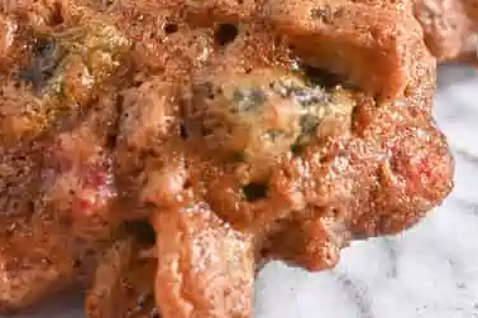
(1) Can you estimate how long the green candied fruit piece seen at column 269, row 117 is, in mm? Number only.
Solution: 18
